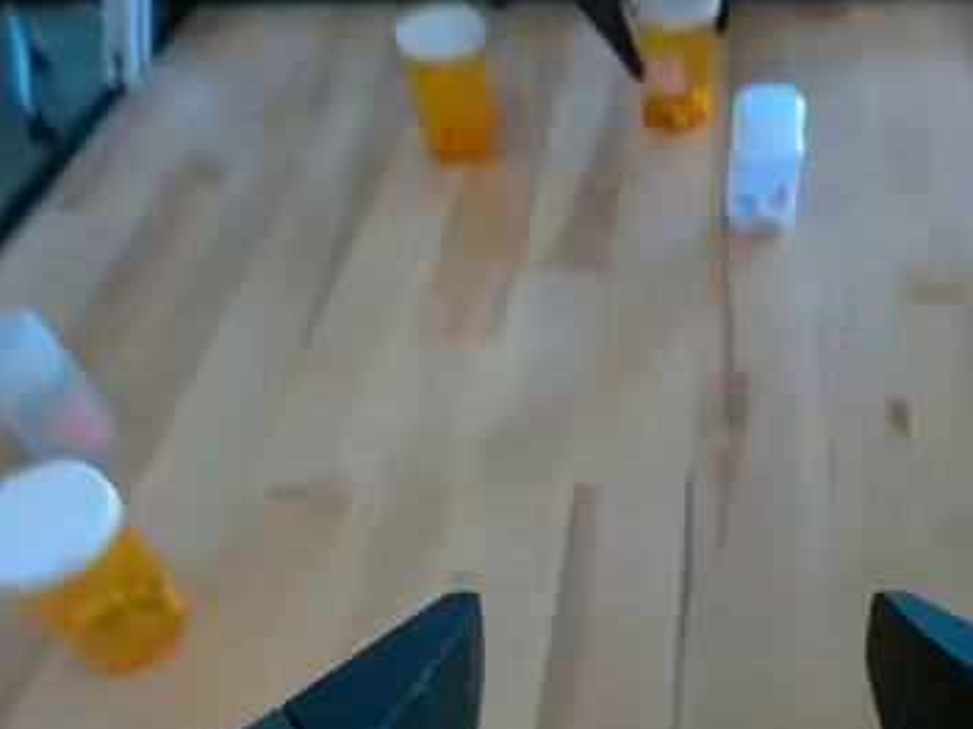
### The white bottle at pixel (769, 109) is the target. How far do I shift sideways and vertically to align? Measure in centimeters. Return JSON. Use signs: + is left and up.
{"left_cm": -6, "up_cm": 8}

### Measure the gap from the fingertips to the white cap at pixel (42, 519). Measure in centimeters. Return JSON.
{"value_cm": 24}

### How far in the gripper's pointing direction does the white bottle at pixel (769, 109) lie beyond the fingertips? Measure in centimeters. Return JSON.
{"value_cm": 34}

